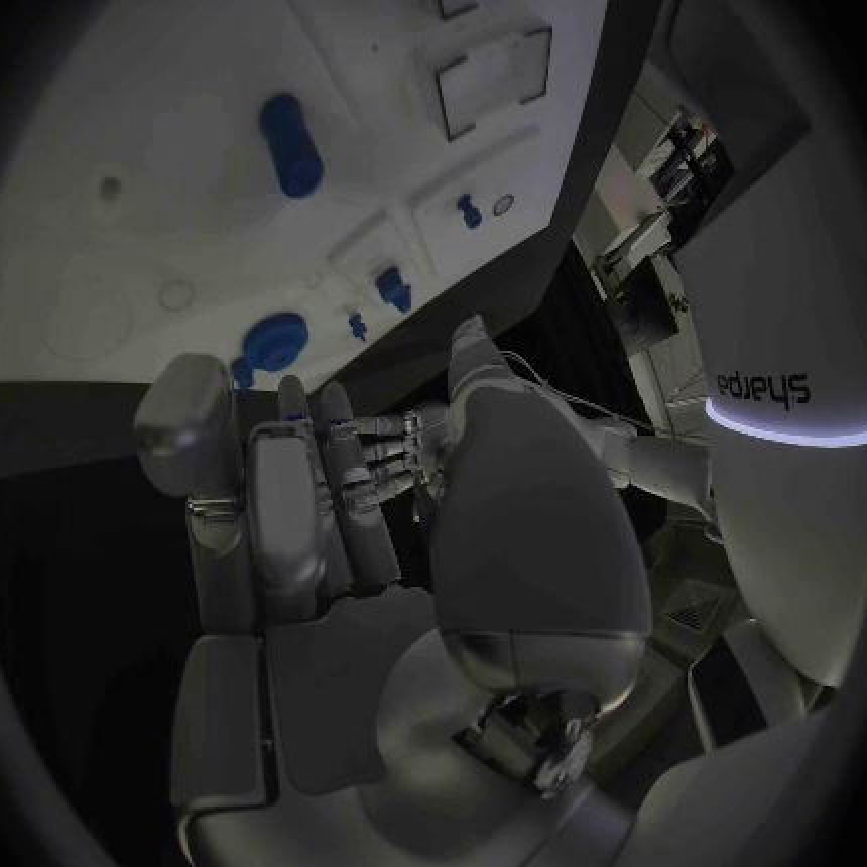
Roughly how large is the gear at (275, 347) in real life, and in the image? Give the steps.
True span: about 4.3 cm
Edges: (275, 315), (275, 372)
Span in pixels = 372 - 315 = 57 px
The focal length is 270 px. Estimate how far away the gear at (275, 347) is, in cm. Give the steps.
Depth = focal length * true span / span in pixels = 270 * 4.3 / 57 = 20.4 cm
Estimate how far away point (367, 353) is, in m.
0.37
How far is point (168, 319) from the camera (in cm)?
13.2
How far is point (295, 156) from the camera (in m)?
0.07
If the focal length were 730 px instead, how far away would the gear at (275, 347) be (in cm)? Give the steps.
Depth = focal length * true span / span in pixels = 730 * 4.3 / 57 = 55.1 cm
